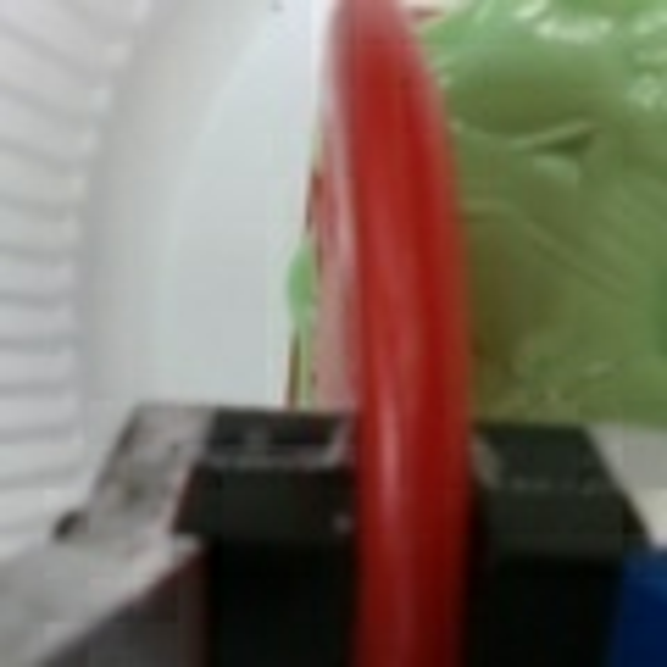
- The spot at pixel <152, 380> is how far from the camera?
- Around 144 millimetres
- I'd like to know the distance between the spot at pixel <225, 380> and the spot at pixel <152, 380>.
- Around 13 millimetres
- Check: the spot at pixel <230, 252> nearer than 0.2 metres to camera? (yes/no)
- Yes
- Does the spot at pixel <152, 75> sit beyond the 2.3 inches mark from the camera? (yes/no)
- Yes
